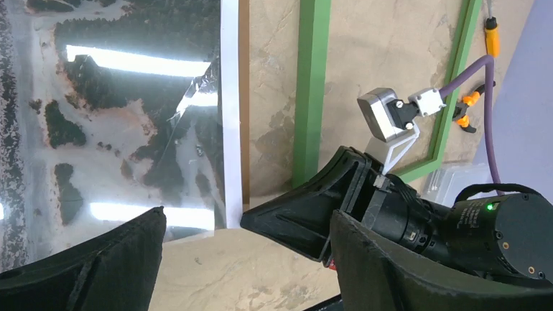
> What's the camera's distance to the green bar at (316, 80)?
302 mm.
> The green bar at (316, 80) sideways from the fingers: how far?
Right by 59 mm.
